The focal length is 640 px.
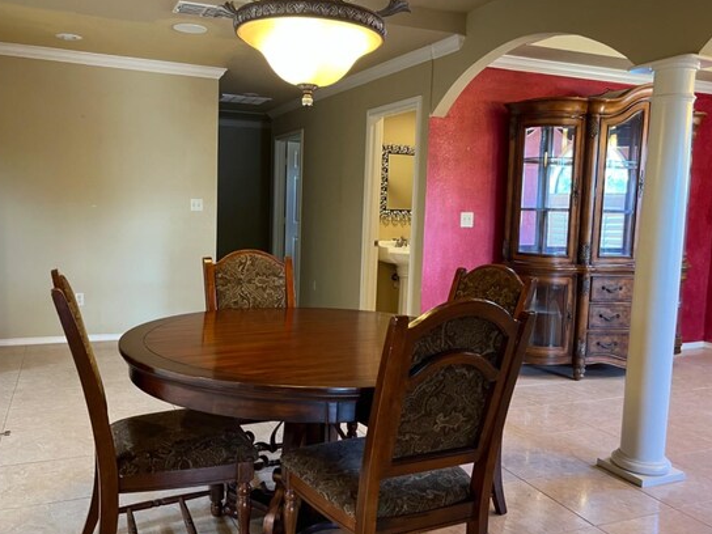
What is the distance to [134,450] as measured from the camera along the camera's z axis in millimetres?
1894

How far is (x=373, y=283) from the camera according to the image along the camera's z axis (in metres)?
5.50

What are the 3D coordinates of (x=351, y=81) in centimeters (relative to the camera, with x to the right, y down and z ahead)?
(-4, -163, 570)

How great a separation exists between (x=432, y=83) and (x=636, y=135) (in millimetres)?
1517

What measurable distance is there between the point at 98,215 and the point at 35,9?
6.04 feet

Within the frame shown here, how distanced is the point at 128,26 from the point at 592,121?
321 cm

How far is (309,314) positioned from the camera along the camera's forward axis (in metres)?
2.88

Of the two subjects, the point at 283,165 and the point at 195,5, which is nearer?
the point at 195,5

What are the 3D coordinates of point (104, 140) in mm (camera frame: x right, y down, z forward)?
(-2080, -1042, 5285)

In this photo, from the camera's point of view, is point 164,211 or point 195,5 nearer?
point 195,5

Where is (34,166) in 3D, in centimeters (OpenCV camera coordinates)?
(-257, -80, 510)

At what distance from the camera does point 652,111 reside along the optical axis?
2917mm

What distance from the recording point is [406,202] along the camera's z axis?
6.42 metres

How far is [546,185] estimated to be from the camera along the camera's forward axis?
4.71m

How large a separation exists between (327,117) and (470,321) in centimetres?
494

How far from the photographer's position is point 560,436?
3.48 metres

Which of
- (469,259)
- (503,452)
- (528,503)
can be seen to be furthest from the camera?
(469,259)

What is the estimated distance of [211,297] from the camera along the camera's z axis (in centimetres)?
298

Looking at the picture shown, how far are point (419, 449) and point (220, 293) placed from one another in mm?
1616

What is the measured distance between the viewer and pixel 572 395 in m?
4.28

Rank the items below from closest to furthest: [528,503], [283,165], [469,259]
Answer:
[528,503], [469,259], [283,165]

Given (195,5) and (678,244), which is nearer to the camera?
(678,244)

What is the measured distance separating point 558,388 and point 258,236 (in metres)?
5.29
